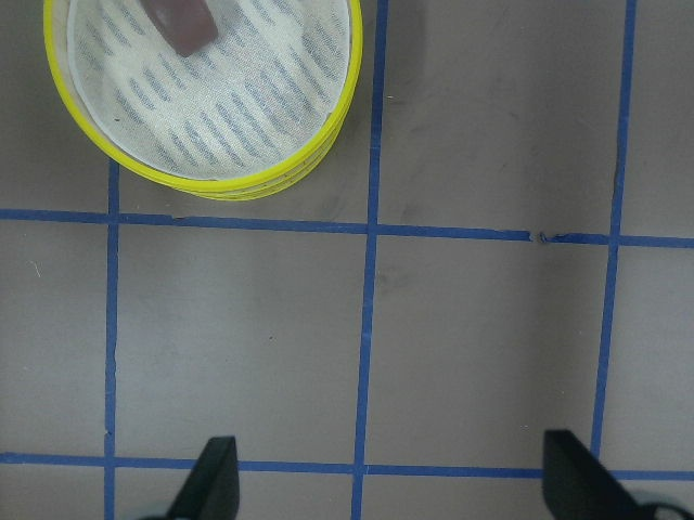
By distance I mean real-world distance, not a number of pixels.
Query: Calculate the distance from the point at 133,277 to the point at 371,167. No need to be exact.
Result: 249mm
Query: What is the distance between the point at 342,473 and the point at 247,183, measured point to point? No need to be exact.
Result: 314mm
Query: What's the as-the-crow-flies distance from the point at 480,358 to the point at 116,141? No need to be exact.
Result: 375mm
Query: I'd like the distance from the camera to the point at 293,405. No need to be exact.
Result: 492mm
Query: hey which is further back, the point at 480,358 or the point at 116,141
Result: the point at 480,358
